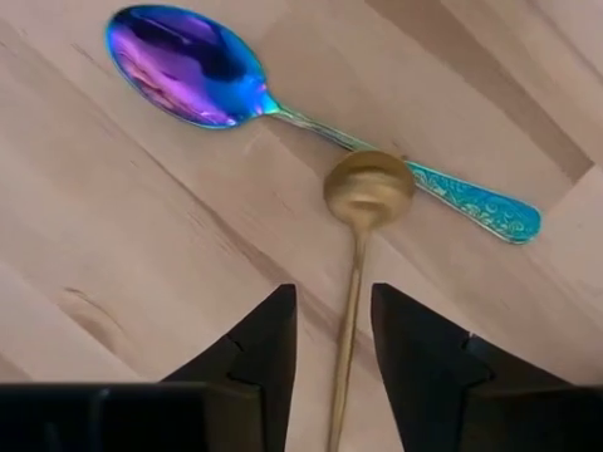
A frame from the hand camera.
<question>Scanning the image left to right, which of the iridescent blue-purple spoon at (187, 65) or the gold spoon at (366, 192) would the arm reach last?</question>
<answer>The gold spoon</answer>
<question>In a coordinate system for this image where y increases upward, would the iridescent blue-purple spoon at (187, 65) get a lower y value than the gold spoon at (366, 192)?</question>
<answer>No</answer>
<question>If a level laser beam moves upward across the image from its bottom, which of the iridescent blue-purple spoon at (187, 65) or the gold spoon at (366, 192) does it cross first?</question>
<answer>The gold spoon</answer>
<question>Put a dot at the midpoint of the iridescent blue-purple spoon at (187, 65) and the gold spoon at (366, 192): is the iridescent blue-purple spoon at (187, 65) to the dot's right or left?</question>
<answer>Left</answer>
